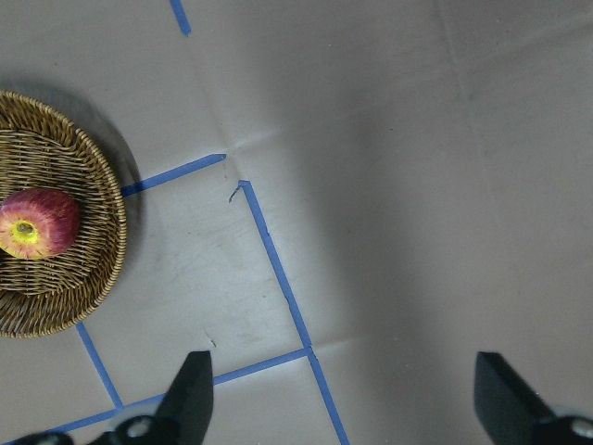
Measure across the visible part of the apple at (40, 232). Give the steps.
Actual size ≈ 6.7 cm
Opposite edges: (40, 188), (40, 259)
Size in the image = 259 − 188 = 71 px
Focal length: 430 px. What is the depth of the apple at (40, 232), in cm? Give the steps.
Distance from the camera = focal length × actual size / size in the image = 430 × 6.7 / 71 = 40.6 cm
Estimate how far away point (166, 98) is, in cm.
42.8
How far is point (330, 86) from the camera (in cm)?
42.4
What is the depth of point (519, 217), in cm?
45.3
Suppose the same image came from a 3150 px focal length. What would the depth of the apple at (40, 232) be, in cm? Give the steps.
Distance from the camera = focal length × actual size / size in the image = 3150 × 6.7 / 71 = 297.3 cm
